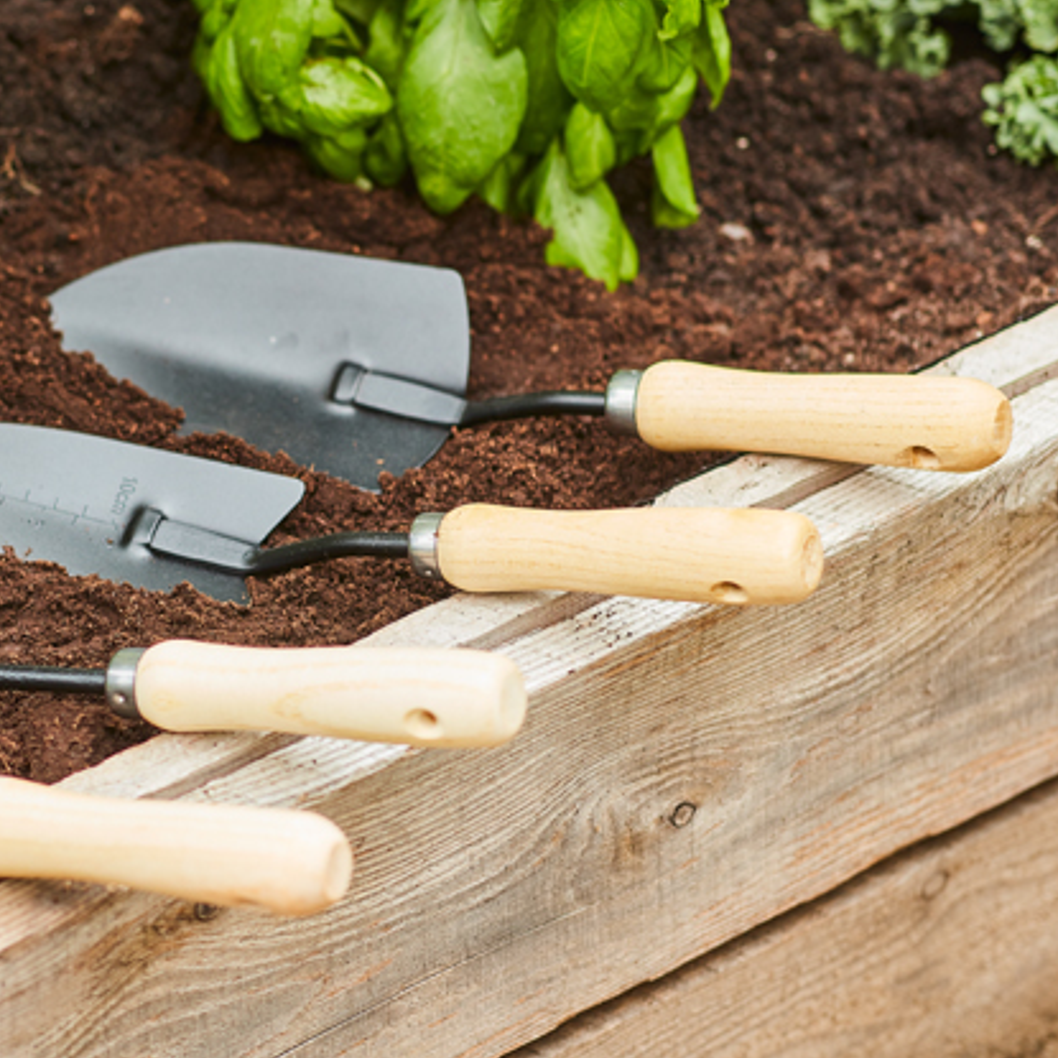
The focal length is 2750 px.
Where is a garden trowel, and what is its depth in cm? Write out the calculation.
Location: (409, 368)
Endpoints: (57, 322), (1005, 444)
Apparent span = √((1005 - 57)² + (444 - 322)²) = 956 px
Real span ≈ 34.2 cm
Distance = focal length × real span / apparent span = 2750 × 34.2 / 956 = 98.4 cm
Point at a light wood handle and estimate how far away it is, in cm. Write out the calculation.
Location: (335, 689)
Endpoints: (136, 679), (523, 699)
Apparent span = √((523 - 136)² + (699 - 679)²) = 388 px
Real span ≈ 10.2 cm
Distance = focal length × real span / apparent span = 2750 × 10.2 / 388 = 72.3 cm
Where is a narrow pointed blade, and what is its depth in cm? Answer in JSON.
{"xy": [75, 498], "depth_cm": 91.4}
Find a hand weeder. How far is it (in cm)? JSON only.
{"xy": [11, 824], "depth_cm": 71.6}
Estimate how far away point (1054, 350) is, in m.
0.916
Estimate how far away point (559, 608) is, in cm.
81.6
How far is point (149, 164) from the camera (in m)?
1.089
